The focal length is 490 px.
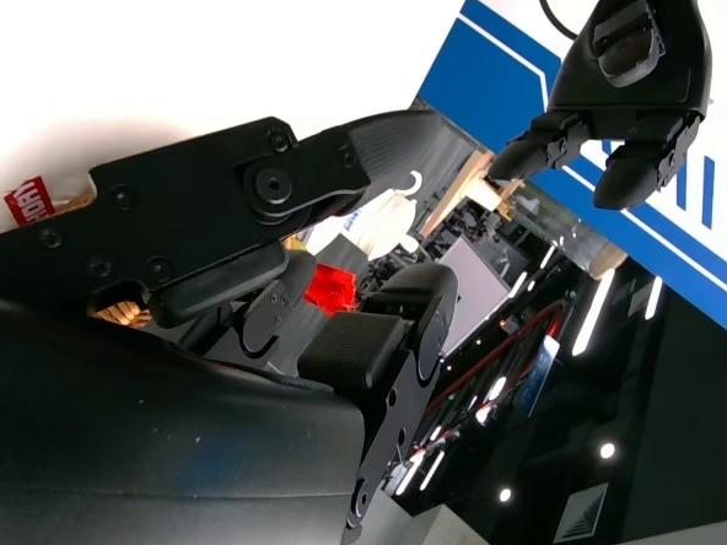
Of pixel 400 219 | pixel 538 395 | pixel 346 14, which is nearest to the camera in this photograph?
pixel 346 14

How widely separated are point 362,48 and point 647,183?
302 millimetres

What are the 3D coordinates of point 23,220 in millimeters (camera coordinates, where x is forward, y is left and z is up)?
(261, 185, 28)

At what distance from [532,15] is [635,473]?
266.2cm

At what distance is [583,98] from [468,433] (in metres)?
4.536

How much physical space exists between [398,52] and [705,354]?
3.307 metres

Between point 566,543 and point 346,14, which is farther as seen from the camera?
point 566,543

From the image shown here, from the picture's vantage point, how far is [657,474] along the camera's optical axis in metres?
2.569

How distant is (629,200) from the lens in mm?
282

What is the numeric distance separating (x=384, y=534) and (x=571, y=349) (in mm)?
2219

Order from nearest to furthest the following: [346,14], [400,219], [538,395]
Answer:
[346,14] < [400,219] < [538,395]

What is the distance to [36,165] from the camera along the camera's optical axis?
243mm

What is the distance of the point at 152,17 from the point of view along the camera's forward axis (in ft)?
0.786

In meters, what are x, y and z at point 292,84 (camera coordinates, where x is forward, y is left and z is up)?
(0.406, 0.059, 0.158)

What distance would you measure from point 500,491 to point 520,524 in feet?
1.479

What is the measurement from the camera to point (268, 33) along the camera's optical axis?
1.080ft

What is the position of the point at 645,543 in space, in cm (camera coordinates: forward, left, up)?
(211.2, -125.1, -120.3)

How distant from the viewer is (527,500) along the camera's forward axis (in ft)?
10.836

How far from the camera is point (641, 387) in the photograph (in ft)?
10.609

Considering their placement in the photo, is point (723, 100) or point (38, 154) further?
point (723, 100)

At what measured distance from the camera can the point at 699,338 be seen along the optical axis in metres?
3.145

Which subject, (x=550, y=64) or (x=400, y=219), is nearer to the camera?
(x=400, y=219)

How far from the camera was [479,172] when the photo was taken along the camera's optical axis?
137.8 centimetres
